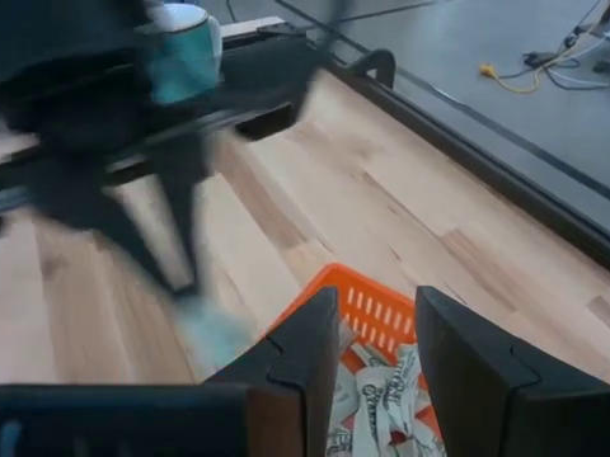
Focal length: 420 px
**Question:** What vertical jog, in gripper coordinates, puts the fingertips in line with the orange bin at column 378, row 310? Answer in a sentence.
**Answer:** It's 8.6 cm down.

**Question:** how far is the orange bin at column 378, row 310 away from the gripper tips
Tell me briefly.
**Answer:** Approximately 16.1 cm.

